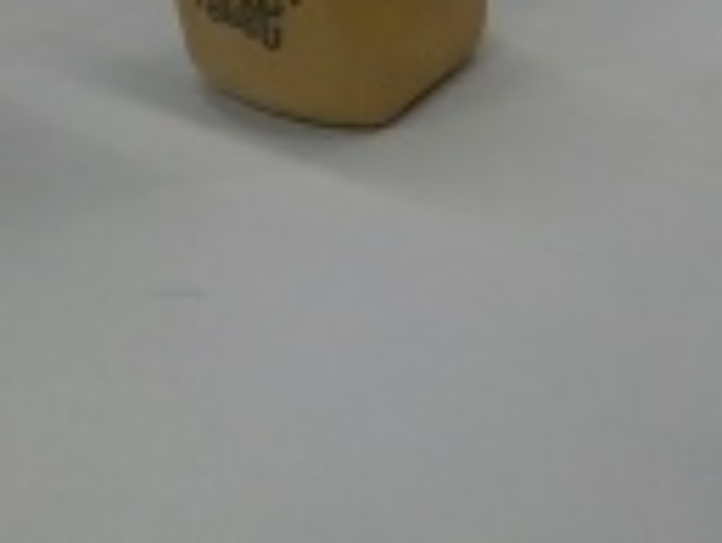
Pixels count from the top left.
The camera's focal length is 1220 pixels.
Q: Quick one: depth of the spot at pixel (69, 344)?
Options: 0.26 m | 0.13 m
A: 0.26 m
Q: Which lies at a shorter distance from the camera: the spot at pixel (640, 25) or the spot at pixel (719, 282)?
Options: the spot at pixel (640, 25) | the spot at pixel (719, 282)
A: the spot at pixel (719, 282)
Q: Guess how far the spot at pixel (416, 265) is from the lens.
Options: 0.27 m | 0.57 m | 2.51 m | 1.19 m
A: 0.27 m
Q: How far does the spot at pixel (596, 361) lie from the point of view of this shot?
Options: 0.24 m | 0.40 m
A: 0.24 m
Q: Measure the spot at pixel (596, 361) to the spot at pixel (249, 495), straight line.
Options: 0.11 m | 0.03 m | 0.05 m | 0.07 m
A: 0.07 m
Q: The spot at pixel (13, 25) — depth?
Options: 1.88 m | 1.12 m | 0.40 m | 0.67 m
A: 0.40 m
